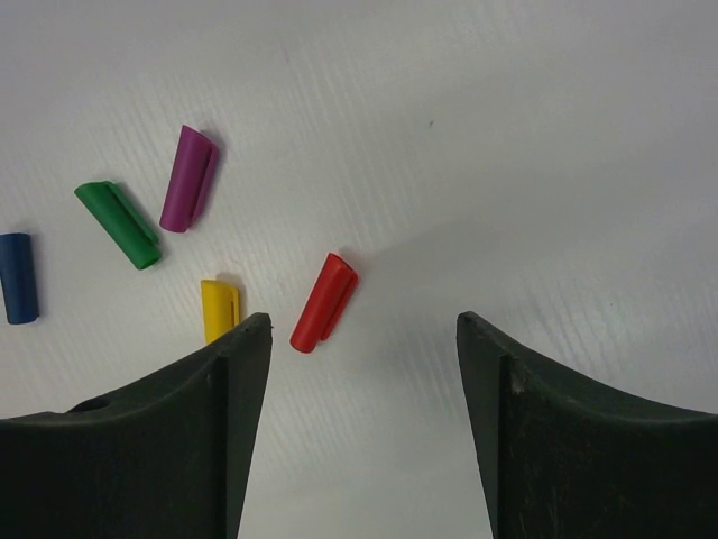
In the wrist camera image, does the red cap at (338,281) need to be moved right or left to be at the purple cap at (198,154)?
[a] left
[b] right
Answer: a
Moving the red cap at (338,281) horizontally to reach the yellow cap at (220,297): right or left?
[a] right
[b] left
Answer: b
Starting at the red cap at (338,281) in the picture, would you move down or up to reach the purple cap at (198,154)?
[a] up
[b] down
Answer: a
can you tell me if the purple cap at (198,154) is down or up from the yellow cap at (220,297) in the picture?
[a] down
[b] up
Answer: b
